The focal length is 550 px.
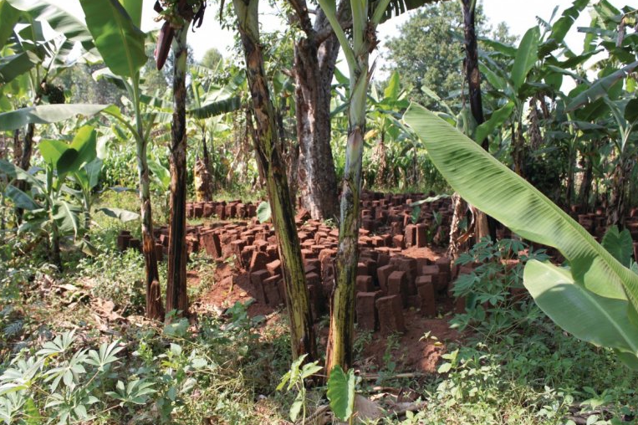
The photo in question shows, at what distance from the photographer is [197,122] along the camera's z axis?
36.9ft

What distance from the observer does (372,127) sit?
526 inches

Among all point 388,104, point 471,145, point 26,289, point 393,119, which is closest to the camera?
point 471,145

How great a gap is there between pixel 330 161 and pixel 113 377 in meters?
5.41

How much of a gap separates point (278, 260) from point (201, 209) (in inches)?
177

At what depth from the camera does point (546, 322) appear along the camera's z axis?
12.3 ft

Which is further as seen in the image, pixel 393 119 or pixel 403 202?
pixel 403 202

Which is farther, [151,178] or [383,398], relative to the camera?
[151,178]

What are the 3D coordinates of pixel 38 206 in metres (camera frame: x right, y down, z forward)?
(-3.12, -0.07, 6.05)

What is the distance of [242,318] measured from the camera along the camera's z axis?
3731 millimetres

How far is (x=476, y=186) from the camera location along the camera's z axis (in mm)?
2348

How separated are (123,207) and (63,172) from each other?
15.3 ft

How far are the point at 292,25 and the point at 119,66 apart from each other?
3269 millimetres

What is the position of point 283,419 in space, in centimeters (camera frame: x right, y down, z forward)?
(-20, 114, 300)

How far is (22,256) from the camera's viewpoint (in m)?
6.06

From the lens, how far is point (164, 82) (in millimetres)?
61838

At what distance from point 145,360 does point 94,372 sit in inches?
11.0

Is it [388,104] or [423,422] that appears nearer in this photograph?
[423,422]

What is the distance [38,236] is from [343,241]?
14.5ft

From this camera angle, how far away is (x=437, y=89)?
123ft

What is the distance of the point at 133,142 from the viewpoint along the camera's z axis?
444 inches

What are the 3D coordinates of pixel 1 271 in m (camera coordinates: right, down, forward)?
(-2.81, 0.52, 4.81)

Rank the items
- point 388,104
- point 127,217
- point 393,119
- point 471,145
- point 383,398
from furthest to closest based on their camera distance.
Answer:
point 388,104
point 393,119
point 127,217
point 383,398
point 471,145
